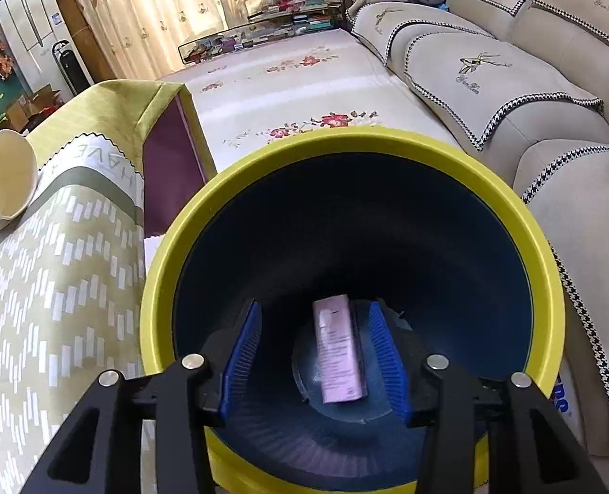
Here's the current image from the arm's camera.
For my depth test, please say which of the point at (244,58) and the point at (453,317) is the farther object. Answer in a sentence.
The point at (244,58) is the farther one.
How far from the camera would you say the point at (181,203) is? Tell me briefly.
Close to 45.9 centimetres.
At what distance from the camera does the point at (401,3) appear? Answer in a sentence.
I'd estimate 109.1 centimetres.
How far does the point at (520,63) lie from the point of view of this shot? Answer in a sentence.
The camera is 58.5 centimetres from the point at (520,63).
Is distance camera to the point at (460,207) smaller than 30 centimetres? Yes or no?
yes
Tell me how far it is between the point at (453,317) and the point at (244,58). Tell me briefly.
Estimated: 202.2 centimetres.
How far apart are the point at (409,242) and the point at (401,3) in real space, point to point? Tell me briefly.
164.0 centimetres or so.
